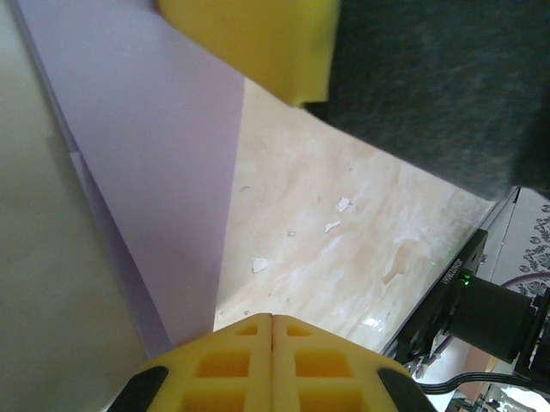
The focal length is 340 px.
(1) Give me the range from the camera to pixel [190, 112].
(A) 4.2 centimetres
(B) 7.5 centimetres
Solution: (B)
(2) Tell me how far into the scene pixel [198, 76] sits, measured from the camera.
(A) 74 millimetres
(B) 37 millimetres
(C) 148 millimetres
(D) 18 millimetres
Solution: (A)
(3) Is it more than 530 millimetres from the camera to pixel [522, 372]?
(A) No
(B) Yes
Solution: (A)
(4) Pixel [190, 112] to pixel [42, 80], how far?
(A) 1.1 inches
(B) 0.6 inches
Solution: (A)
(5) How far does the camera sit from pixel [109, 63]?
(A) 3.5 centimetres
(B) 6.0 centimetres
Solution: (B)
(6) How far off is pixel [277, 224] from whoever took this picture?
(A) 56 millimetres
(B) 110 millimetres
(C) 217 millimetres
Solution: (B)
